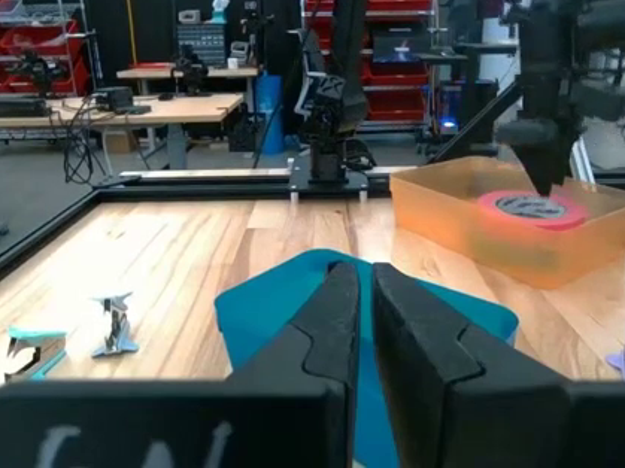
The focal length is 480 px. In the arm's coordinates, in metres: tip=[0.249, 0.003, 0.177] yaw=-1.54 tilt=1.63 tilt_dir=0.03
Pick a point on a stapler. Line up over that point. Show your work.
Stapler: pixel (45, 342)
Going straight down, the gripper lands: below the picture
Gap right in the picture ~ -0.247 m
Gap up in the picture ~ 0.254 m
Picture right, in the arm's axes = (cos(yaw), sin(yaw)) = (cos(-1.54), sin(-1.54)) = (0.031, -1.000)
Picture up, in the arm's axes = (-sin(yaw), cos(yaw)) = (1.000, 0.031)
Move = gap right * picture right + gap up * picture up = -0.247 * (0.031, -1.000) + 0.254 * (1.000, 0.031) = (0.246, 0.255) m
New position = tip + move = (0.249, 0.003) + (0.246, 0.255) = (0.495, 0.258) m
Distance to move = sqrt(0.246**2 + 0.255**2) = 0.354 m
Already lined up (within 0.02 m)? 0.354 >= 0.02, so no
